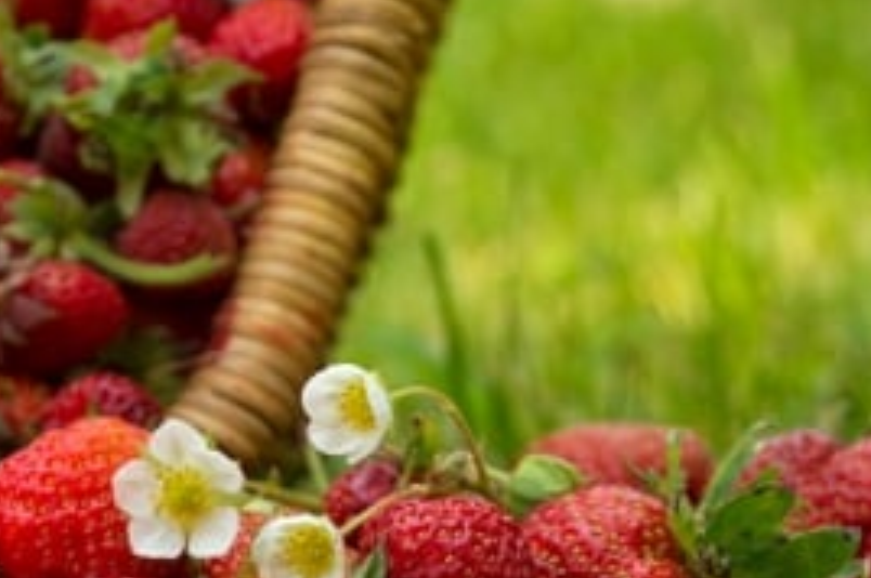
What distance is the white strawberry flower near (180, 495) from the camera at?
About 55.6 centimetres
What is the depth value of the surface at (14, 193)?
About 64.2 centimetres
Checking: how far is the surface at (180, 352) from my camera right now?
About 65.6 centimetres
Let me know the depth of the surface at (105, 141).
About 64.3 centimetres
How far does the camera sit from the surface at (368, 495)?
About 57.2 centimetres
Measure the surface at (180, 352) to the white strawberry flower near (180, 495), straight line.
About 10.2 centimetres
